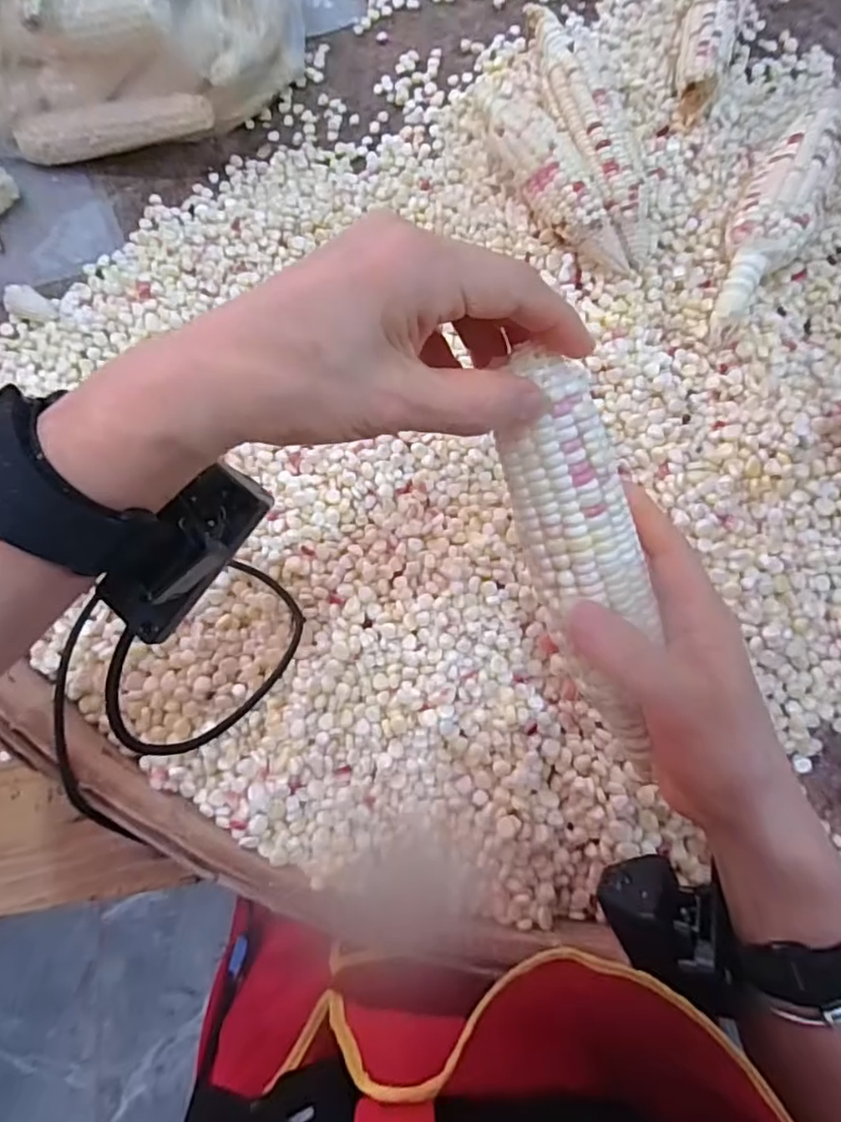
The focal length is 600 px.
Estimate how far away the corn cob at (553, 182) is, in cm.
42.6
